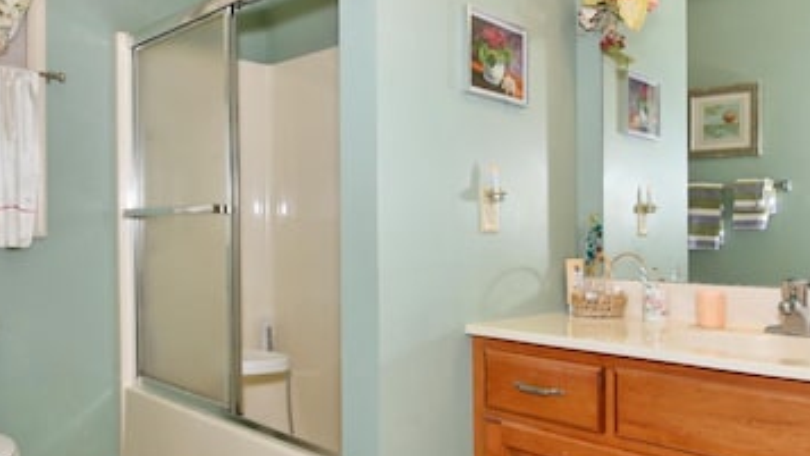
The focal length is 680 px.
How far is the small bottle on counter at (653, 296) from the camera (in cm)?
194.3
